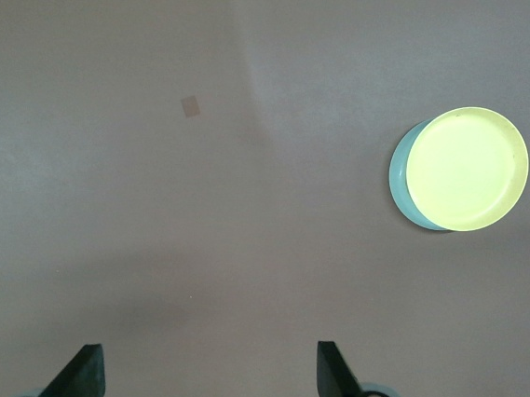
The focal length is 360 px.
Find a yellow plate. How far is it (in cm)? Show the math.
Pixel: (467, 169)
Edge pixels: (426, 127), (509, 210)
Size in pixels = √((509 − 426)² + (210 − 127)²) = 117 px
Physical size ≈ 17.9 cm
Depth = focal length × physical size ÷ size in pixels = 360 × 17.9 ÷ 117 = 55.1 cm
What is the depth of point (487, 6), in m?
0.540
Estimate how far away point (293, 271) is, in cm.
59.1
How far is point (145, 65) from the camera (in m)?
0.551
